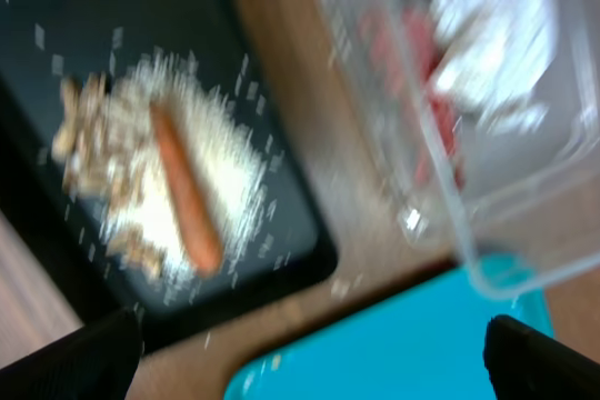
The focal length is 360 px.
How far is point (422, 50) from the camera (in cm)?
23.4
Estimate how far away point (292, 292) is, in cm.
27.7
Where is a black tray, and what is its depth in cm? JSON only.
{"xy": [10, 103], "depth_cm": 23.8}
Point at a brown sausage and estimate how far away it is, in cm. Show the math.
Location: (198, 233)
Edge pixels: (150, 107), (214, 273)
Span in the image = sqrt((214 - 150)**2 + (273 - 107)**2) = 178 px
Physical span ~ 12.4 cm
Distance = focal length * physical span / span in the image = 360 * 12.4 / 178 = 25.1 cm
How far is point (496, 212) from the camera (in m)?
0.307
